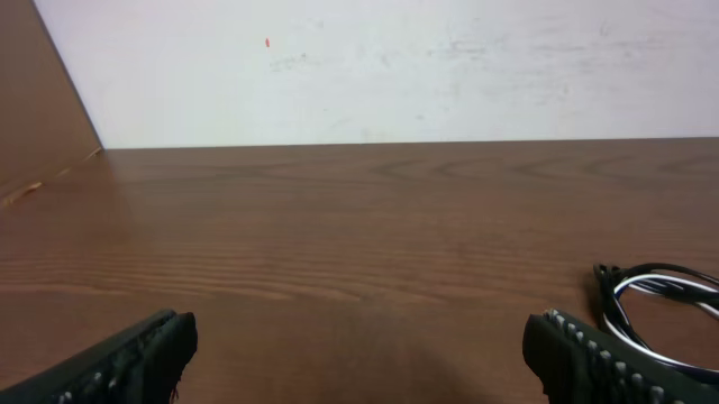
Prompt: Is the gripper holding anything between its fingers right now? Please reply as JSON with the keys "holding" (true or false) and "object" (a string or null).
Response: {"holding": false, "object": null}

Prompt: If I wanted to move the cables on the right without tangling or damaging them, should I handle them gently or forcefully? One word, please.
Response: Gently

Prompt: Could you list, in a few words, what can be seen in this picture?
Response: Wooden surface, white wall, brown panel, black and white cables, two black gripper fingers

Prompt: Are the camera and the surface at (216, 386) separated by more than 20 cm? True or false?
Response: true

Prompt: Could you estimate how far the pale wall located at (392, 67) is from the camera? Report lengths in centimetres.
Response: 55.0

